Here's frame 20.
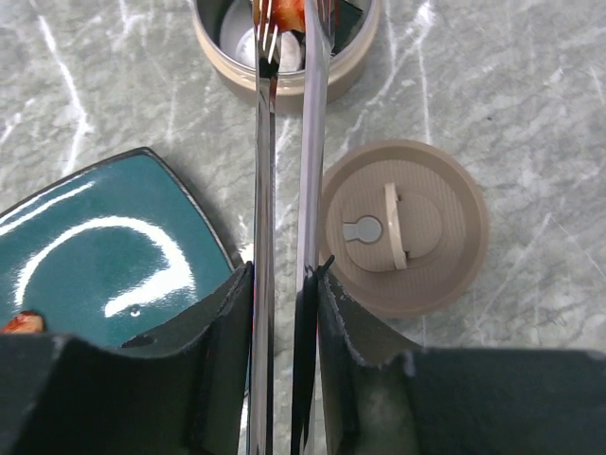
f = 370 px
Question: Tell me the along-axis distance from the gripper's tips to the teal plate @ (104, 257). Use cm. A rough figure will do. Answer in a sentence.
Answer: Along the tool axis, the teal plate @ (104, 257) sits beyond the tool tip by 6 cm.

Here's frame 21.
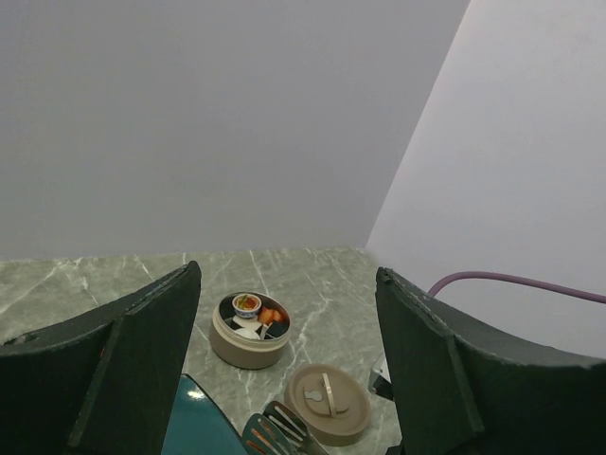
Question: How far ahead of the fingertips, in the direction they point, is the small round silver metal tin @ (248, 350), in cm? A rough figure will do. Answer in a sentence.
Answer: Along the gripper's pointing direction, the small round silver metal tin @ (248, 350) lies ahead of the fingertips by 11 cm.

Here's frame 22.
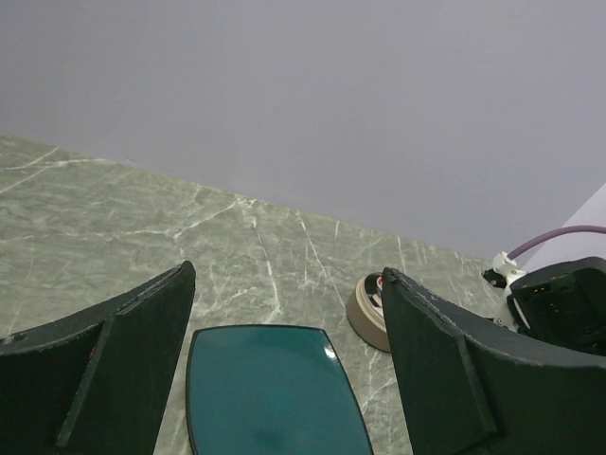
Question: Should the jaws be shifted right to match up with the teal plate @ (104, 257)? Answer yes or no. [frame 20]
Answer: No

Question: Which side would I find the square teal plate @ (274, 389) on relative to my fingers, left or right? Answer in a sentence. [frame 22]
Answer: To line up with the square teal plate @ (274, 389), the gripper must shift left.

